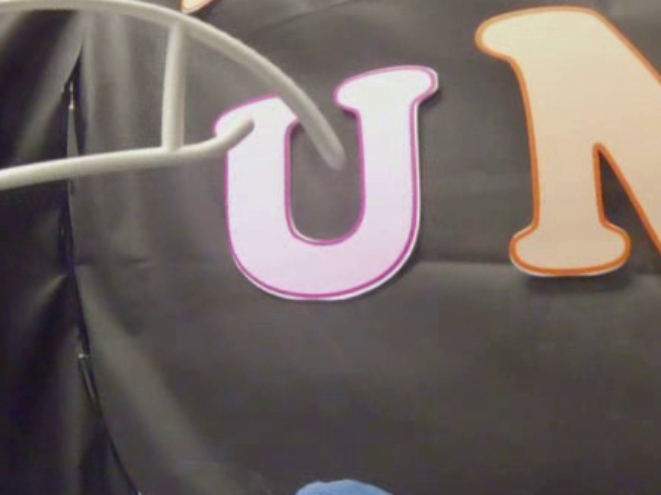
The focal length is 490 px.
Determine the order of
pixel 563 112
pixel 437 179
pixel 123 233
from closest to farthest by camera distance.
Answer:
pixel 563 112, pixel 437 179, pixel 123 233

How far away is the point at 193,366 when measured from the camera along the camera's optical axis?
2.075 feet

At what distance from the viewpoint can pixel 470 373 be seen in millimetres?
444

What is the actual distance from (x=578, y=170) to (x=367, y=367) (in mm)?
316

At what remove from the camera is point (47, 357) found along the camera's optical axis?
696 mm

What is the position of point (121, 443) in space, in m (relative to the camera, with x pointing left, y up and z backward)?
(0.401, -0.382, -0.756)

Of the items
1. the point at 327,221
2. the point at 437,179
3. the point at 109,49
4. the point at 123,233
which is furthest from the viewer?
the point at 109,49

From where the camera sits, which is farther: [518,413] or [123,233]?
[123,233]

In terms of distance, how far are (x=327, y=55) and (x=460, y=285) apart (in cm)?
35.3

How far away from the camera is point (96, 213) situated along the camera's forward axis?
74.6 centimetres

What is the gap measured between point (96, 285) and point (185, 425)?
310mm

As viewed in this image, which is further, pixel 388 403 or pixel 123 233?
pixel 123 233

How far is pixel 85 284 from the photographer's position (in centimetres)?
76.8

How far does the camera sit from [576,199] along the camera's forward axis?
388 millimetres

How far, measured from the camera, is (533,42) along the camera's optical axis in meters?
0.388

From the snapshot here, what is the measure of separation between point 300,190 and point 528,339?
0.313 meters

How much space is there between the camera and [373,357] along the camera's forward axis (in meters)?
0.497

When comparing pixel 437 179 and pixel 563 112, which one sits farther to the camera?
pixel 437 179

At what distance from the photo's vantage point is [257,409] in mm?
578

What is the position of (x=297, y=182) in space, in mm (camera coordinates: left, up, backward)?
(39, 87, -558)

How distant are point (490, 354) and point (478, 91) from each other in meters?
0.301

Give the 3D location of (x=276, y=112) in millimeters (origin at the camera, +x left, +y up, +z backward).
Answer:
(70, 195, -582)

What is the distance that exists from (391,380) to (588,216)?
278 mm
